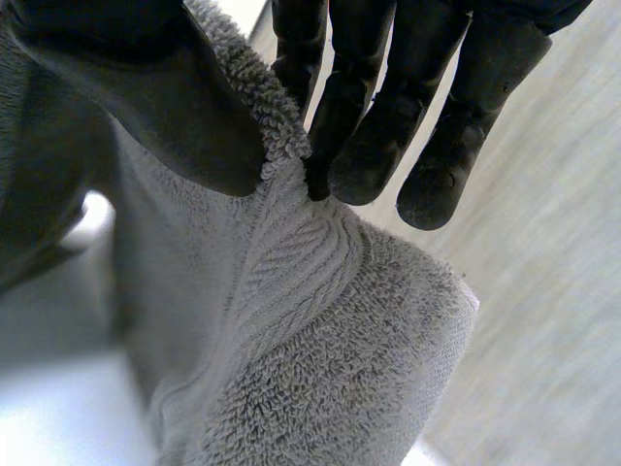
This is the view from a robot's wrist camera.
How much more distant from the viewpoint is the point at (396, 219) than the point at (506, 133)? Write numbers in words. Eight centimetres.
